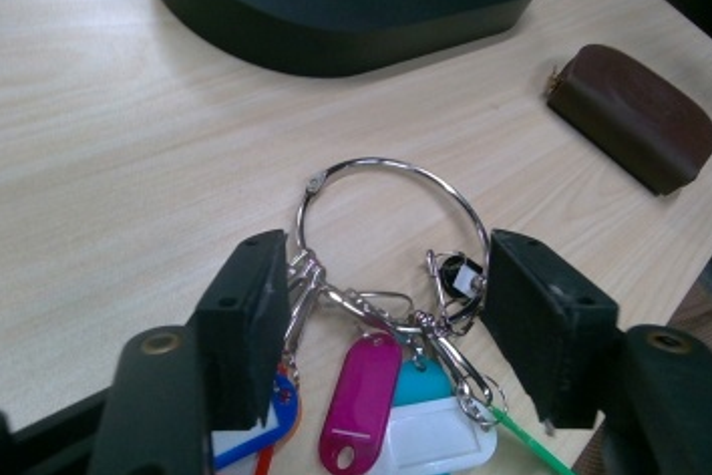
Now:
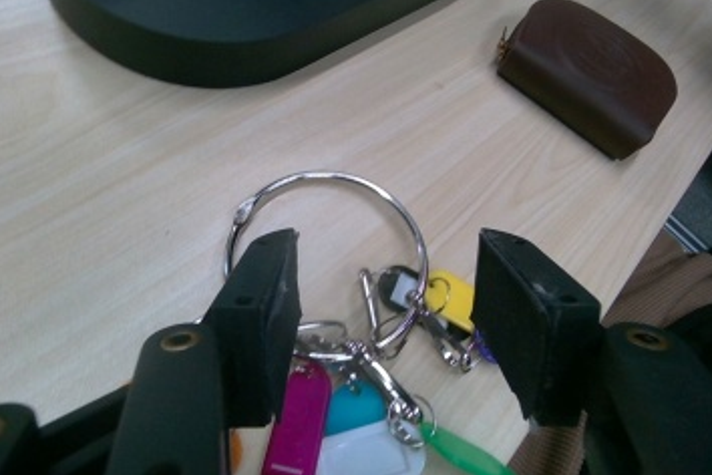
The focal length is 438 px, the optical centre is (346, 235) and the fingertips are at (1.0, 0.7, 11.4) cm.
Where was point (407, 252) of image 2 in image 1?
[468, 246]
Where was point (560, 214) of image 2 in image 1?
[609, 236]
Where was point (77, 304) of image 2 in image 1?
[146, 244]
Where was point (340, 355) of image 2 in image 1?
[408, 327]
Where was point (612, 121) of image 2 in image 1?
[659, 156]
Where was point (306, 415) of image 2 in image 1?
[374, 382]
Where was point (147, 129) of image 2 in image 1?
[228, 99]
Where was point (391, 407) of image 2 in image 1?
[459, 385]
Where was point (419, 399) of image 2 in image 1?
[489, 380]
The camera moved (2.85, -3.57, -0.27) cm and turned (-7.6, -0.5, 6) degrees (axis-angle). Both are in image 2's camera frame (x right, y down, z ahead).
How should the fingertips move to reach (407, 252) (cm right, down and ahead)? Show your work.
In image 1: (468, 246)
Lens distortion: small
With the camera's turn undone = (468, 246) rotated by (7.6, 0.5, -6) degrees = (470, 175)
Parallax in y = 175 − 252 = -77 px
Pixels from centre = 175 − 235 = -60 px
Depth = (focal length × move down − pixels from centre × move ahead) / parallax = (438 × (-3.57) − (-60) × (-0.27)) / (-77) = (-1563.66 − 16.2) / (-77) = -1579.86 / (-77) = 20.5 cm
Right of the camera = (x − centre x) × depth / focal length = (407 − 346) × 20.5 / 438 = 2.9 cm
Down from the camera = (y − centre y) × depth / focal length = (252 − 235) × 20.5 / 438 = 0.8 cm
From the fingertips = (right, down, depth) − fingertips = (2.9, 0.8, 20.5) − (1.0, 0.7, 11.4) = (1.9, 0.1, 9.1) cm
Would the fingertips close on that exact spot? no
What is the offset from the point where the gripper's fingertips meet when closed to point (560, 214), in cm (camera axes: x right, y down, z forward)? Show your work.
In image 1: (609, 236)
Lens distortion: small
With the camera's turn undone = (609, 236) rotated by (7.6, 0.5, -6) degrees = (613, 149)
Parallax in y = 149 − 214 = -65 px
Pixels from centre = 149 − 235 = -86 px
Depth = (focal length × move down − pixels from centre × move ahead) / parallax = (438 × (-3.57) − (-86) × (-0.27)) / (-65) = (-1563.66 − 23.22) / (-65) = -1586.88 / (-65) = 24.4 cm
Right of the camera = (x − centre x) × depth / focal length = (560 − 346) × 24.4 / 438 = 11.9 cm
Down from the camera = (y − centre y) × depth / focal length = (214 − 235) × 24.4 / 438 = -1.2 cm
From the fingertips = (right, down, depth) − fingertips = (11.9, -1.2, 24.4) − (1.0, 0.7, 11.4) = (10.9, -1.9, 13.0) cm
Would the fingertips close on that exact spot? no
